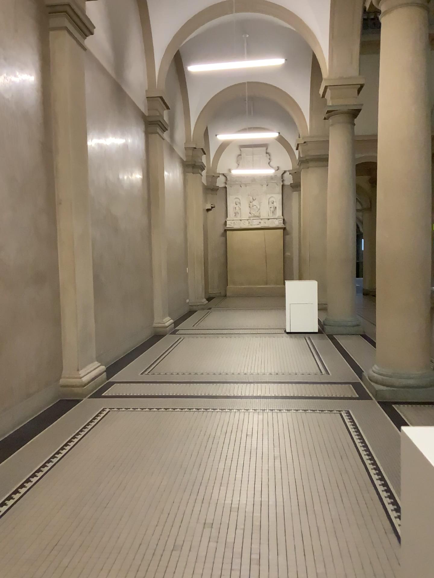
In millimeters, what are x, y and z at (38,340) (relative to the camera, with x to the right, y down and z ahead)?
(-1804, 540, 4832)

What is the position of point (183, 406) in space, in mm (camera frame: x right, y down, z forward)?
(-344, 1179, 4754)

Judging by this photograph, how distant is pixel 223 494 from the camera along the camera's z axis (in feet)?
9.74

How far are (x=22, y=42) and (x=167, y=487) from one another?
399cm

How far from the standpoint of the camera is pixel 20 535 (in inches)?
103

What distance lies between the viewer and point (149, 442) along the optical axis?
151 inches

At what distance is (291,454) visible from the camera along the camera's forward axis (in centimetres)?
356

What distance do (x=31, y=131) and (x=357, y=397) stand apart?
13.3 feet

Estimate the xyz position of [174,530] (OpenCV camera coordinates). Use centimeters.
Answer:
(-24, 132, 260)

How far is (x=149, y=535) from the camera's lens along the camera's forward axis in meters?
2.57

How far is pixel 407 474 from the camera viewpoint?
1.24 meters

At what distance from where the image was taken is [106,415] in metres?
4.50

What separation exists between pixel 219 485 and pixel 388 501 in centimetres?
103

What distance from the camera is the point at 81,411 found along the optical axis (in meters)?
4.64

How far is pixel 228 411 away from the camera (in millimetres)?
4590

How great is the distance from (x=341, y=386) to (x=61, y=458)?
111 inches
